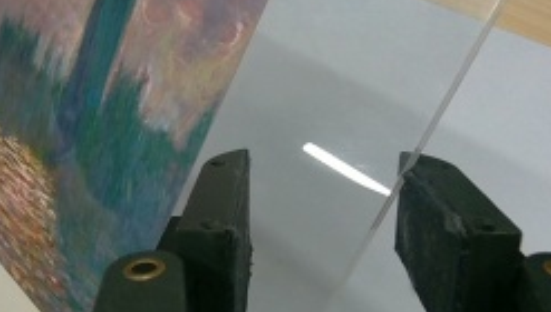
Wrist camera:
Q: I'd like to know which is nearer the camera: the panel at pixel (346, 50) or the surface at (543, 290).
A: The surface at (543, 290)
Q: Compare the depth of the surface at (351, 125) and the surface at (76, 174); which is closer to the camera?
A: The surface at (351, 125)
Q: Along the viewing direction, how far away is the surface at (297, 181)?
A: 10.0 cm
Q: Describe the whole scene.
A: Two dark gripper jaws reach in from the bottom of the view over a pale, smooth surface, with a thin, clear edge running diagonally near the right jaw. On the left is a colourful, painterly picture in blues, greens and pinks, and a bright white streak shows between the jaws. A bit of light wood-coloured surface is visible at the top right.
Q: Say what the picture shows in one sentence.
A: The picture shows a pair of dark gripper jaws over a pale, smooth surface beside a colourful, painterly print.
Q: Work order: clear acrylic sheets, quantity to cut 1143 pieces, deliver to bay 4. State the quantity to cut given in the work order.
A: The quantity to cut is 1143 pieces.
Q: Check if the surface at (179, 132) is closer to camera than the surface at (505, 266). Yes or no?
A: No
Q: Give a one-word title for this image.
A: Gripper
